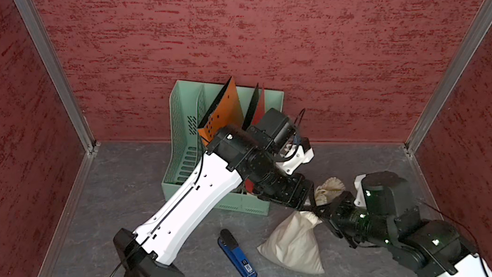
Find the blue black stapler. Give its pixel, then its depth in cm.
(238, 257), 91.3 cm
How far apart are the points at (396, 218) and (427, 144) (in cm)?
82.3
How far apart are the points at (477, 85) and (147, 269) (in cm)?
100.8
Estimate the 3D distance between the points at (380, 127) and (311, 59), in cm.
39.4
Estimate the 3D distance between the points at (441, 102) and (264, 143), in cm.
83.2
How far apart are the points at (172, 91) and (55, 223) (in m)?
0.555
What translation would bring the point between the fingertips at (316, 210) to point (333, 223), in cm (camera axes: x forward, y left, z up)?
-10.1, -0.8, -1.4
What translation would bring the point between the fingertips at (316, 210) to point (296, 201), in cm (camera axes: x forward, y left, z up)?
-8.2, 5.7, 2.6
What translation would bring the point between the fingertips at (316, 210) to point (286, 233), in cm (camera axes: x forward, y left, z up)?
7.1, 5.3, -6.1
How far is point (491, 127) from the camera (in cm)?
89.4
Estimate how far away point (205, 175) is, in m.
0.520
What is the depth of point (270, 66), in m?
1.019
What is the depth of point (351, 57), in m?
1.000
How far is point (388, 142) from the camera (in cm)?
124.5
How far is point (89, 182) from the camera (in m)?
1.141
